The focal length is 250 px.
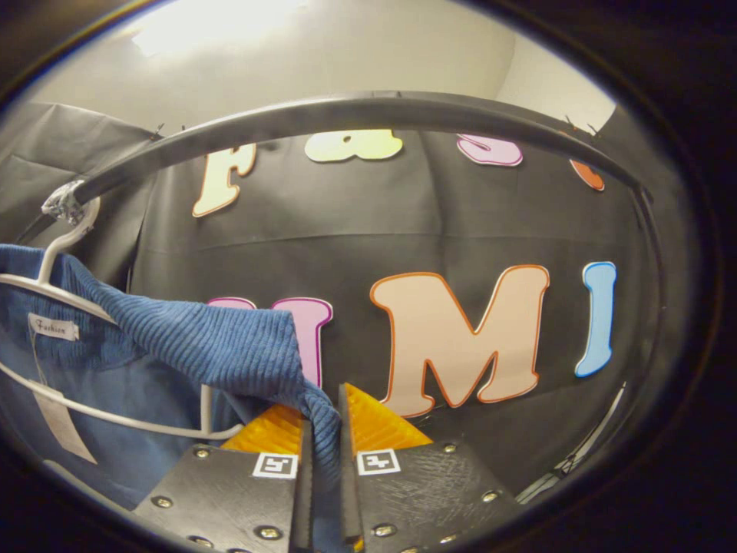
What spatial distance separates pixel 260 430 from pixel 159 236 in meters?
0.73

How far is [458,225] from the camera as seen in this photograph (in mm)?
458

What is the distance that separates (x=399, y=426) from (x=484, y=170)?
603mm

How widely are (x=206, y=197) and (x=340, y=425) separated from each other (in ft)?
2.25

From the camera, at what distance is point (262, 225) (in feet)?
1.60

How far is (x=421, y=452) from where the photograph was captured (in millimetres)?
65

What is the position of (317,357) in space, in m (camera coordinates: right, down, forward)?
(-0.090, 0.170, 0.423)

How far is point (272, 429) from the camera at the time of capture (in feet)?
0.28

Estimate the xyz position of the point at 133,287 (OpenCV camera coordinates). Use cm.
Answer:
(-66.6, 3.2, 46.6)

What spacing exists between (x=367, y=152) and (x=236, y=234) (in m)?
0.37

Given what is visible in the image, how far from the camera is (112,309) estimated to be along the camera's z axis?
8.3cm

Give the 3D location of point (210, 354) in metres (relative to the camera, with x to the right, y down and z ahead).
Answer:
(-0.083, 0.048, 0.105)

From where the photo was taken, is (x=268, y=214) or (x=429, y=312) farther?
(x=268, y=214)

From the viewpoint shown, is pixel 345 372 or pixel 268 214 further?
pixel 268 214

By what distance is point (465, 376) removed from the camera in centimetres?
40.3

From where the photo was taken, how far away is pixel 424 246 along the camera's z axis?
0.45 m

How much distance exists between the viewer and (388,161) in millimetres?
501

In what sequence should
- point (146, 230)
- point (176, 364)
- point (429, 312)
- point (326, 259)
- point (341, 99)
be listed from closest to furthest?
point (341, 99) < point (176, 364) < point (429, 312) < point (326, 259) < point (146, 230)

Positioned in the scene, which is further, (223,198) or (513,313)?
(223,198)

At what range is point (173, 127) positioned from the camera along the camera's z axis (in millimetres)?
614

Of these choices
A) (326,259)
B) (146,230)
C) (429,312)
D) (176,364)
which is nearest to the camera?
(176,364)

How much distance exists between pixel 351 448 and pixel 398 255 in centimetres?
39.4

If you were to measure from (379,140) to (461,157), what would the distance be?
0.20 m
